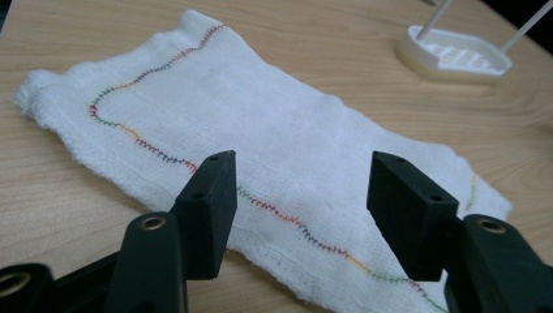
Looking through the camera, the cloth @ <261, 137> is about 18.2 centimeters away.
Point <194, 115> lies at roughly 17.7 centimeters from the camera.
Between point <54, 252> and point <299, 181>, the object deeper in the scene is point <299, 181>.
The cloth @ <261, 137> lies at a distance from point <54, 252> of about 11.7 centimeters.
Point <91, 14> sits 20.4 centimeters from the camera.
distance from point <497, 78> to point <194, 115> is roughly 37.4 centimeters
